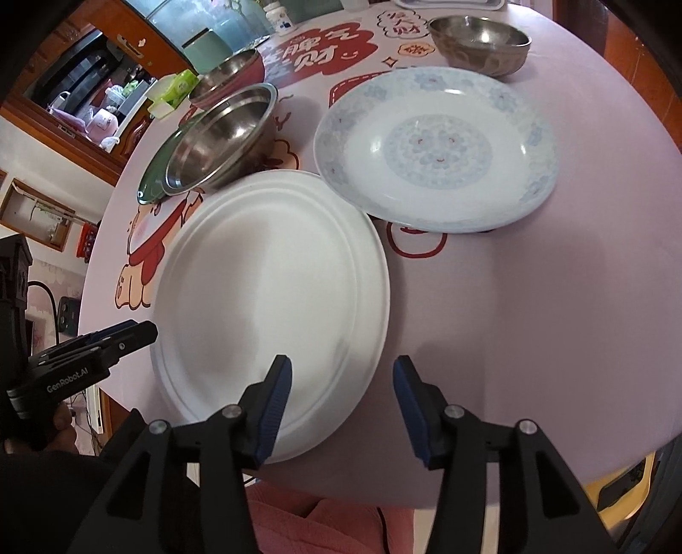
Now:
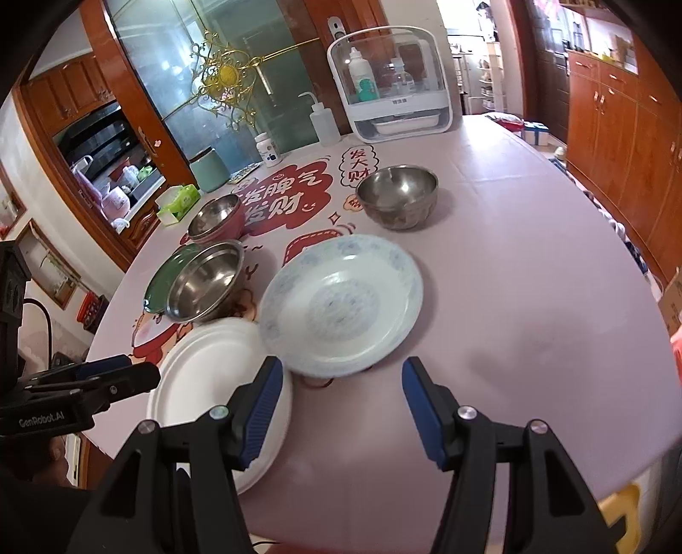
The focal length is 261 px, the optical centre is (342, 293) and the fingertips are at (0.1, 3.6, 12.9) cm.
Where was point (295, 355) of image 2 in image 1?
[378, 205]
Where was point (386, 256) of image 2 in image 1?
[485, 95]
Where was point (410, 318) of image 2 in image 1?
[544, 166]
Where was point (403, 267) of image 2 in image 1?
[513, 109]
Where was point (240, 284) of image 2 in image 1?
[270, 134]
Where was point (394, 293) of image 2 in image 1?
[506, 137]
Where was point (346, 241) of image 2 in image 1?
[426, 74]
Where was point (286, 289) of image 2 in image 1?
[345, 125]
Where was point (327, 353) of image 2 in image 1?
[428, 203]
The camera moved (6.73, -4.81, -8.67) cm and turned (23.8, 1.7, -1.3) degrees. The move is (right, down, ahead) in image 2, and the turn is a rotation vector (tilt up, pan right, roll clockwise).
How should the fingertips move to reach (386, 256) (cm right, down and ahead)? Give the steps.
In image 1: (485, 95)
Lens distortion: too large to triangulate
Depth by eye ≈ 28.5 cm
Right of the camera ≈ 5.0 cm
Down from the camera ≈ -4.1 cm
Offset = (right, down, depth) − fingertips = (5.0, -4.1, 28.5) − (0.1, 3.6, 12.9) = (4.9, -7.7, 15.6) cm
If I closed now, would that point be between the fingertips? no
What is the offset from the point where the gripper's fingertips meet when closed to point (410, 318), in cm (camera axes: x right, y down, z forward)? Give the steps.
In image 1: (544, 166)
Lens distortion: too large to triangulate
Depth by eye ≈ 22.8 cm
Right of the camera ≈ 6.1 cm
Down from the camera ≈ 2.2 cm
Offset = (right, down, depth) − fingertips = (6.1, 2.2, 22.8) − (0.1, 3.6, 12.9) = (6.0, -1.4, 9.9) cm
If I closed now, would that point be between the fingertips? no
